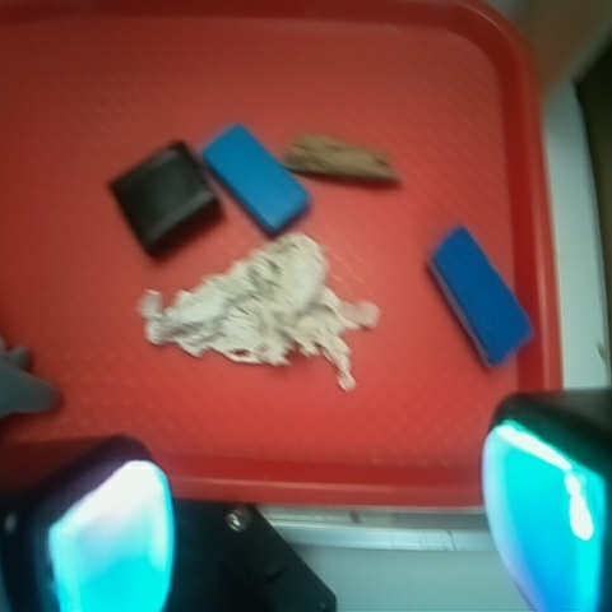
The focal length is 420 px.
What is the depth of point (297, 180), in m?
0.246
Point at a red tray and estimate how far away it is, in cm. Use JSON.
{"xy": [14, 75], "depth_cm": 24.5}
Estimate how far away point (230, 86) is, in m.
0.253
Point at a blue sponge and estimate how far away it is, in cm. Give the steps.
Position in the image: (482, 293)
Opposite edges: (446, 238), (513, 352)
Apparent size = sqrt((513 - 446)^2 + (352 - 238)^2) = 132 px
True size: about 7.2 cm
Distance = focal length * true size / apparent size = 420 * 7.2 / 132 = 22.9 cm
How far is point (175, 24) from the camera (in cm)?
25.8
